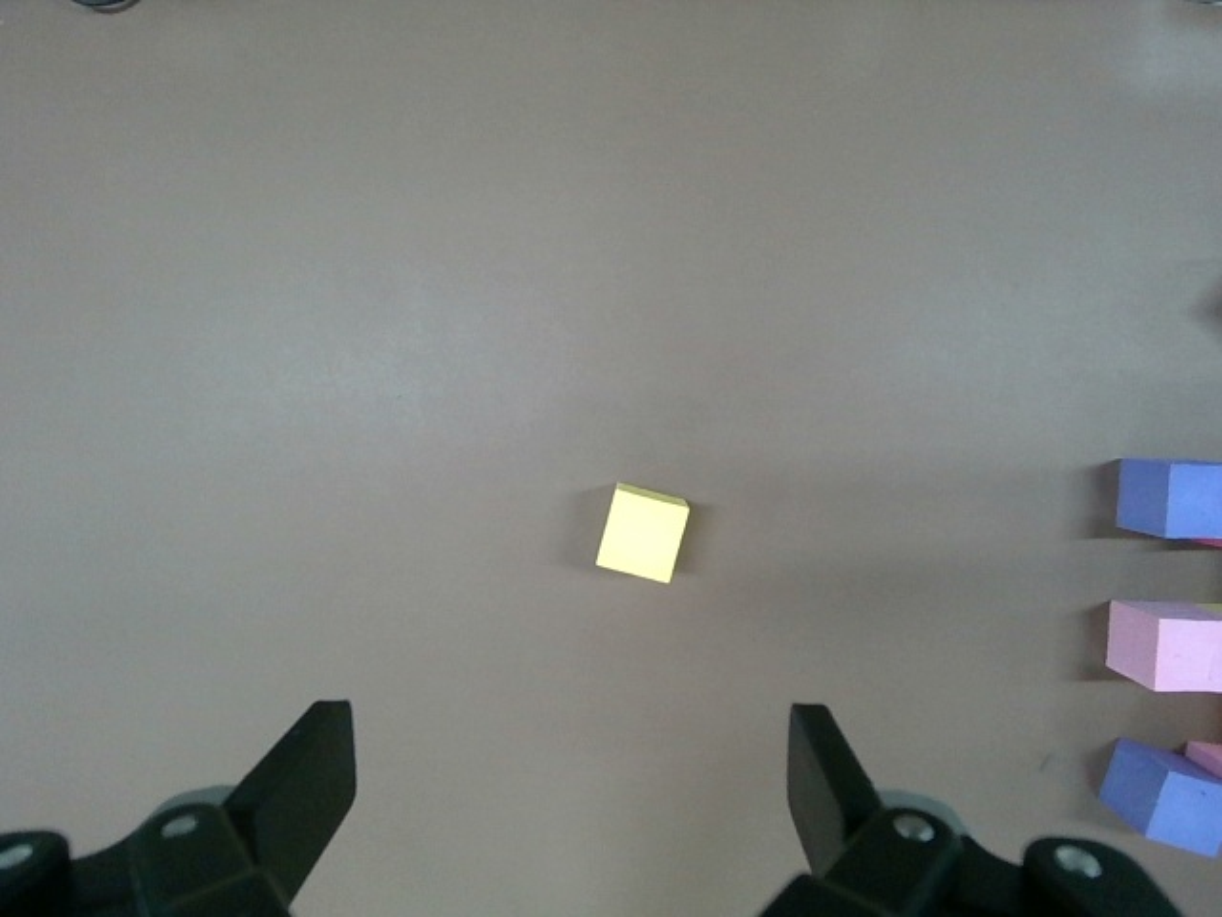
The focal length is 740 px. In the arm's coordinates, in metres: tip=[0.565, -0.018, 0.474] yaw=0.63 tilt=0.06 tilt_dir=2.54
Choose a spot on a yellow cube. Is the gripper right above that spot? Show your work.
Yellow cube: at (642, 532)
Where the gripper would land: (616, 529)
Offset right in the picture ≈ 0.021 m
Offset up in the picture ≈ -0.003 m
Picture right, in the arm's axes = (cos(yaw), sin(yaw)) = (cos(0.63), sin(0.63)) = (0.808, 0.589)
Picture up, in the arm's axes = (-sin(yaw), cos(yaw)) = (-0.589, 0.808)
Move = offset right × picture right + offset up × picture up = 0.021 × (0.808, 0.589) + (-0.003) × (-0.589, 0.808) = (0.019, 0.010) m
New position = tip + move = (0.565, -0.018) + (0.019, 0.010) = (0.584, -0.008) m
Length of the move = √(0.019² + 0.010²) = 0.021 m
Lined up (within 0.02 m)? 0.021 ≥ 0.02, so no
